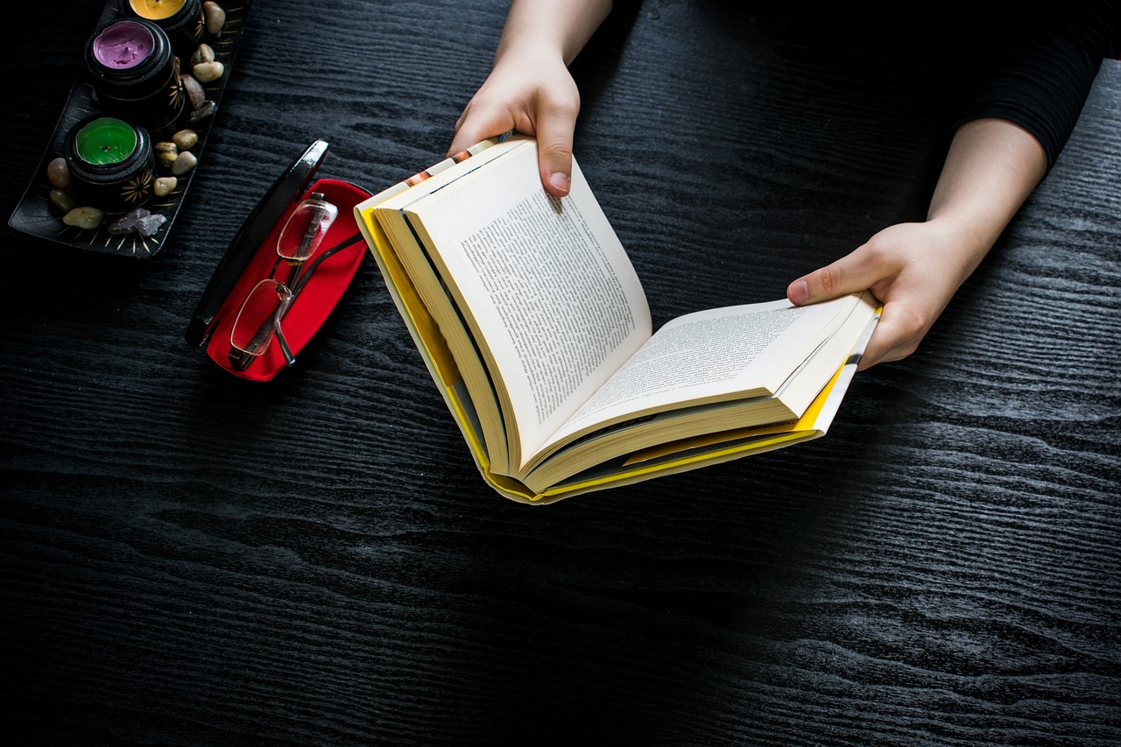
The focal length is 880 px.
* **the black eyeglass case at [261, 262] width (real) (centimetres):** 7.6
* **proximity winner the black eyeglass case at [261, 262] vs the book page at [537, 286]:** book page
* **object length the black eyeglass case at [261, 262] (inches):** 6.1
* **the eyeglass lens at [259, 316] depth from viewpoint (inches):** 21.7
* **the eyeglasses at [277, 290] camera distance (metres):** 0.553
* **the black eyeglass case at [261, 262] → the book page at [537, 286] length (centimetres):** 20.6
